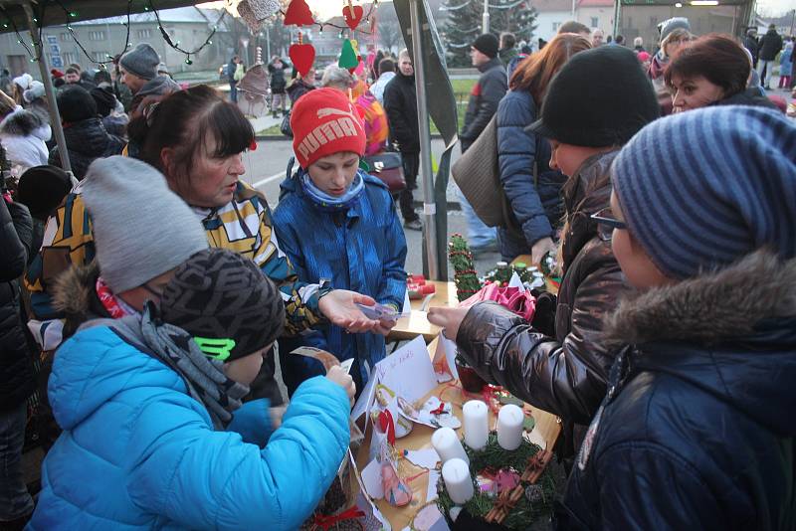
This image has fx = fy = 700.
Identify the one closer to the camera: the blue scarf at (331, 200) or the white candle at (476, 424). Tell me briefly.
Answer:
The white candle, it seems.
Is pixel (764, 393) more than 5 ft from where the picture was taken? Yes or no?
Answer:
no
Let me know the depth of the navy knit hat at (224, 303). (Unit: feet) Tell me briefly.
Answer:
Depth: 3.5 ft.
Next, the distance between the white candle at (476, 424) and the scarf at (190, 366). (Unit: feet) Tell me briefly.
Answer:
That's roughly 2.2 ft.
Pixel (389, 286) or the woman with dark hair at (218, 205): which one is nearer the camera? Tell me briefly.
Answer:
The nearer one is the woman with dark hair at (218, 205).
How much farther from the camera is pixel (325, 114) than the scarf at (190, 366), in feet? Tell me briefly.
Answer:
Estimated 2.4 ft.
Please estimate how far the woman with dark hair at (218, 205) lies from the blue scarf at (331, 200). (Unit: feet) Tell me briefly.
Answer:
About 1.0 ft apart.
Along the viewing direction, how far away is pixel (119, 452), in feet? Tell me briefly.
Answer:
3.4 ft from the camera.
